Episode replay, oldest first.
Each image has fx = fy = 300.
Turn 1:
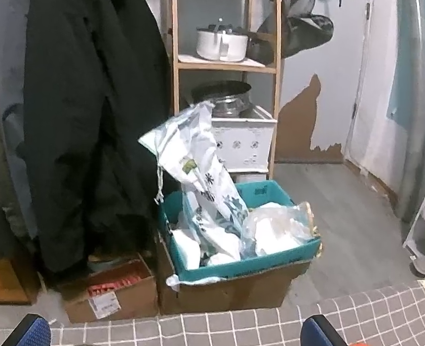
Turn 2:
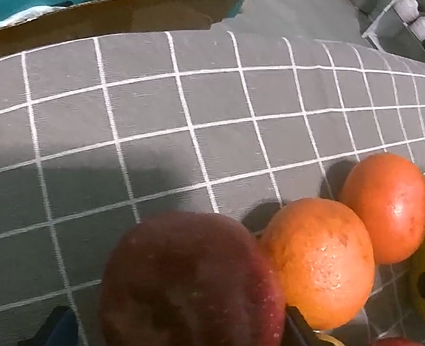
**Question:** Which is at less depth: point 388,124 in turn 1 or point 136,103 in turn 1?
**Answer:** point 136,103 in turn 1

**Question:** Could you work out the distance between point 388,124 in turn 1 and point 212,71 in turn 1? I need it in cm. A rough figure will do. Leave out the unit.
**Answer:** 124

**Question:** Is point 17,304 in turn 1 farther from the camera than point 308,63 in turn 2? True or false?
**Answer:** True.

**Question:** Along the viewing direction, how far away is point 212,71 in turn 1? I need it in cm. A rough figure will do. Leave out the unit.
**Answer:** 105

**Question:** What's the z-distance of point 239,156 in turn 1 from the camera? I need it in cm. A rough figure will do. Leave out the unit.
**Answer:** 87

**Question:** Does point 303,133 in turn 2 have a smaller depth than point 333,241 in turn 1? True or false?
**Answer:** True.

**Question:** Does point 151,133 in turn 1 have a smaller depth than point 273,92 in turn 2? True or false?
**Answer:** False.

